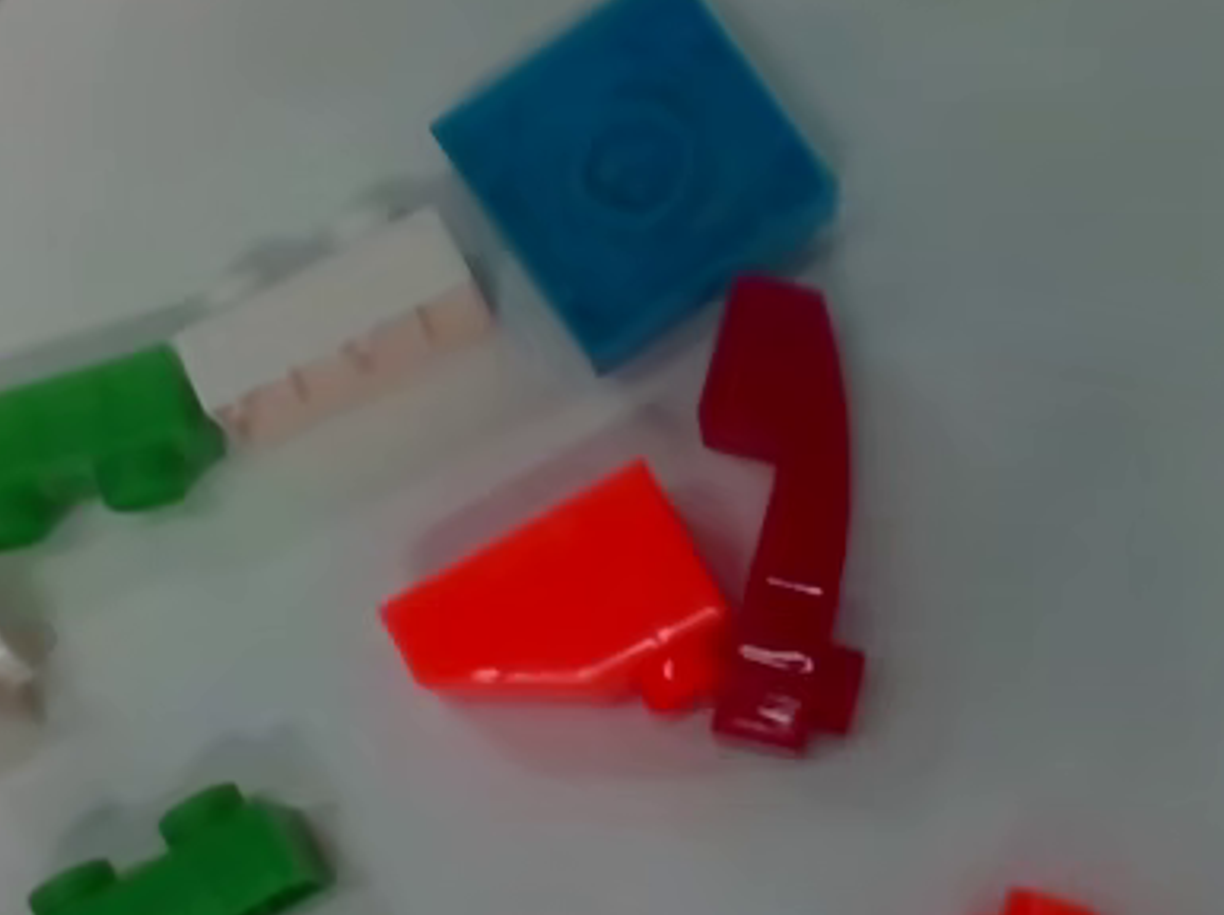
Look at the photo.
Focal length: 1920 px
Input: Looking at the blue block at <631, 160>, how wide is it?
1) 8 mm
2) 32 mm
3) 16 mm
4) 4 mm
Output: 2) 32 mm
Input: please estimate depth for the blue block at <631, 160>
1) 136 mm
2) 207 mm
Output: 2) 207 mm
